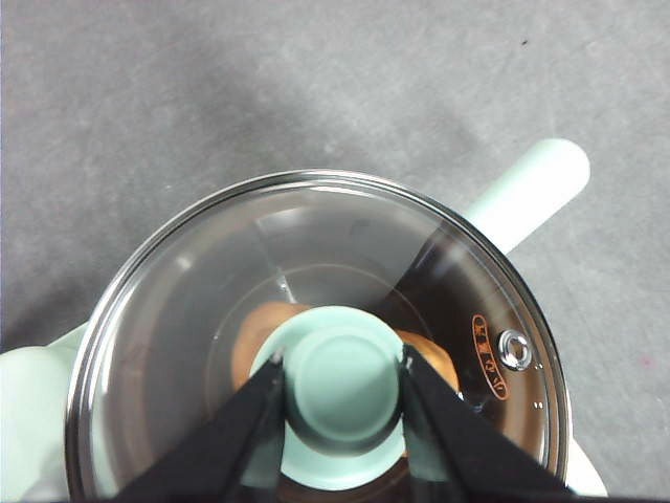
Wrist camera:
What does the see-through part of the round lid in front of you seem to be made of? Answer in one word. Glass
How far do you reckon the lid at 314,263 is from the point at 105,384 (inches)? 3.3
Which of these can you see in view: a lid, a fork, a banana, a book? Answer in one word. Lid
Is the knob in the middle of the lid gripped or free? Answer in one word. Gripped
